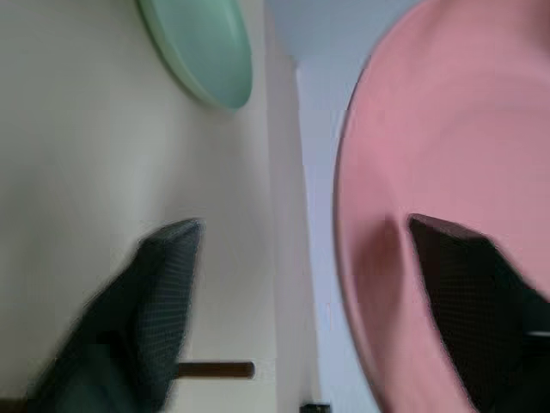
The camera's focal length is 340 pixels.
the spot at pixel (299, 69) vs the spot at pixel (455, 123) depth delta: 616 millimetres
the spot at pixel (433, 124) vs the spot at pixel (175, 333) depth delta: 48 millimetres
the spot at pixel (477, 26) vs the spot at pixel (472, 395) depth delta: 55 millimetres
